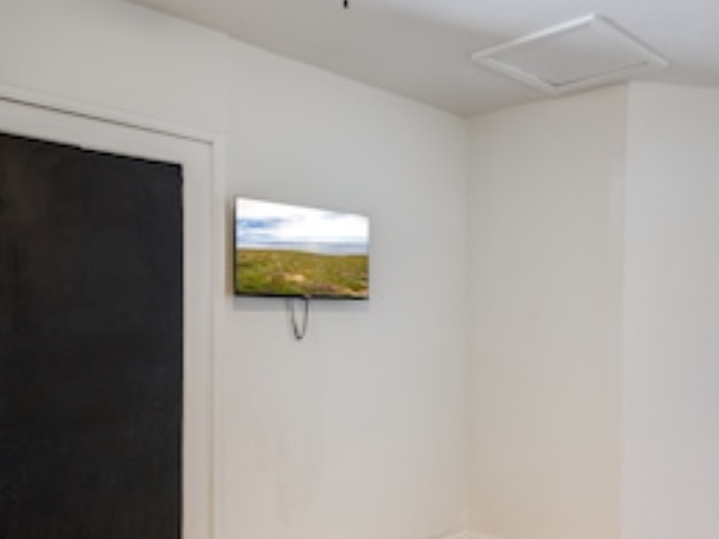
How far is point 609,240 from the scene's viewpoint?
11.5 feet

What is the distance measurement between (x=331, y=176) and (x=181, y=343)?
3.79 ft

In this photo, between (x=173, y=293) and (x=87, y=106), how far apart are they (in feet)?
2.47

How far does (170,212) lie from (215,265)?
0.28 metres

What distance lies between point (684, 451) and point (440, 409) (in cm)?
142

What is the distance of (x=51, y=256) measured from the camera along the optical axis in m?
2.83

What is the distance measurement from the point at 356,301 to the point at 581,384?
1.27 metres

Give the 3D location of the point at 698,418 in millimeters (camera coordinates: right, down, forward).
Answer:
(1780, 779, 3358)

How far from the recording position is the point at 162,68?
3144 millimetres

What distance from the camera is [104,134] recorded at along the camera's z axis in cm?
299

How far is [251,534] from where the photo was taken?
10.7 feet

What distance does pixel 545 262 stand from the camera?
382 centimetres

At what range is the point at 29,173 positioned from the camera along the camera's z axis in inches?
111

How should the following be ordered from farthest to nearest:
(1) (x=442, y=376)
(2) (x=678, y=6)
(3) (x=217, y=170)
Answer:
(1) (x=442, y=376) → (3) (x=217, y=170) → (2) (x=678, y=6)

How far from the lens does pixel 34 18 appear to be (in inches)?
114

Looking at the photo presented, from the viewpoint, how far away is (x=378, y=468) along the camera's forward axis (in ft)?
12.4

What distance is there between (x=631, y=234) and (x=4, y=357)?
2.74 m

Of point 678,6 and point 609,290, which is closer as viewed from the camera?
point 678,6

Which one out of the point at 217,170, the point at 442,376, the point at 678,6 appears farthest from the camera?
the point at 442,376

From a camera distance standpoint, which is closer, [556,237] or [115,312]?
[115,312]

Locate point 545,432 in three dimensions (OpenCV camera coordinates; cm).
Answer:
(106, 92, 375)

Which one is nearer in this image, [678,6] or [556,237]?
[678,6]

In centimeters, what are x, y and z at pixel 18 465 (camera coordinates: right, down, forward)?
(-116, 71, 271)
